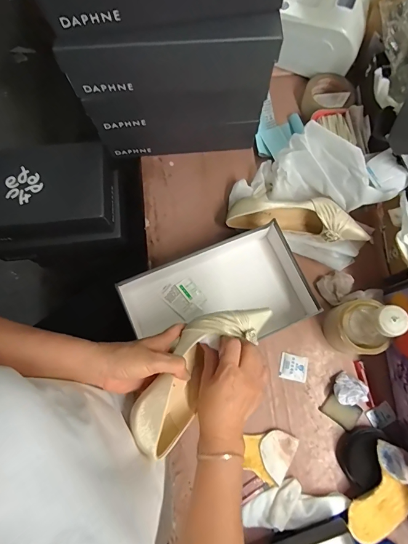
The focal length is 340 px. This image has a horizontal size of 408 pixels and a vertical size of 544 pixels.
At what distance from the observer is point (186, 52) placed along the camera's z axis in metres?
0.456

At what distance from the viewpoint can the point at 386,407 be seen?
59.8cm

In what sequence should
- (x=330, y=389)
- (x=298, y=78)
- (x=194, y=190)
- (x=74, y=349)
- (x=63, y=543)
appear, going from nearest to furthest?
(x=63, y=543)
(x=74, y=349)
(x=330, y=389)
(x=194, y=190)
(x=298, y=78)

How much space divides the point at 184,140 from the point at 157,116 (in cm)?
8.6

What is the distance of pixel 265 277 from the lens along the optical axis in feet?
2.102

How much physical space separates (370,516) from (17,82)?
197.7cm

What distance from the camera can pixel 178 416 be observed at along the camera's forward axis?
0.436 m

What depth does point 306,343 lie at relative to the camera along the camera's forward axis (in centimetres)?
62.4

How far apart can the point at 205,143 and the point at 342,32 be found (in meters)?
0.325

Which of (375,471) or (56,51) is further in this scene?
(375,471)

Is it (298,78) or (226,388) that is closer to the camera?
(226,388)

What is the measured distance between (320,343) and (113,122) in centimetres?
53.7

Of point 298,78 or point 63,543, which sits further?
point 298,78

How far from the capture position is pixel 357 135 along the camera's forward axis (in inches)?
25.59

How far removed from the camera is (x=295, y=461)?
23.02 inches

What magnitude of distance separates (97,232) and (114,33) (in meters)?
0.352

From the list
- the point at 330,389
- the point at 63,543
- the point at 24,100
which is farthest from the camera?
the point at 24,100

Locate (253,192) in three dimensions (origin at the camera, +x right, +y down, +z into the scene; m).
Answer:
(0.097, -0.155, 0.670)

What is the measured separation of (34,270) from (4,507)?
1.272m

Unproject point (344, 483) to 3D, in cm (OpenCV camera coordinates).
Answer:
(23.1, 34.9, 57.3)

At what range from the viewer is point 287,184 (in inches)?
25.12

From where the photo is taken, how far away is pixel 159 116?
591 millimetres

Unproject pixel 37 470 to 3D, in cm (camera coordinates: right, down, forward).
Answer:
(-11.2, 13.4, 23.2)
